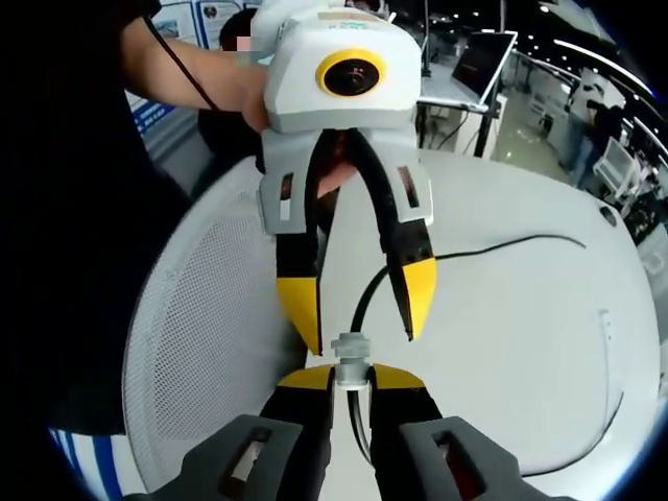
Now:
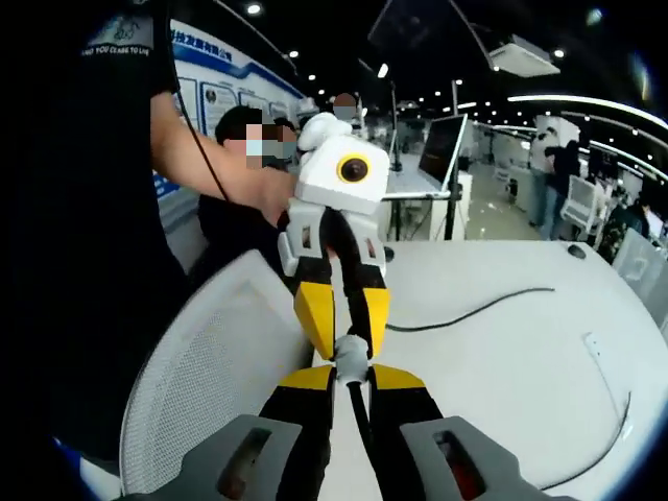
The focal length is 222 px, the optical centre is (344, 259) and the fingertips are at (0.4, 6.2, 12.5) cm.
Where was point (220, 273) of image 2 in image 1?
[213, 188]
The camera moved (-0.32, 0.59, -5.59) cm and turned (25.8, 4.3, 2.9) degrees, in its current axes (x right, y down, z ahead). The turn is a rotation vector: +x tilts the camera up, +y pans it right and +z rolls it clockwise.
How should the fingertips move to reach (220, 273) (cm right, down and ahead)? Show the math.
Same point in image 1: (213, 188)
Lens distortion: too large to triangulate
Depth ≈ 27.6 cm
Right of the camera ≈ -17.3 cm
Down from the camera ≈ 2.1 cm
From the fingertips = (right, down, depth) − fingertips = (-17.3, 2.1, 27.6) − (0.4, 6.2, 12.5) = (-17.7, -4.1, 15.1) cm
Between the fingers? no
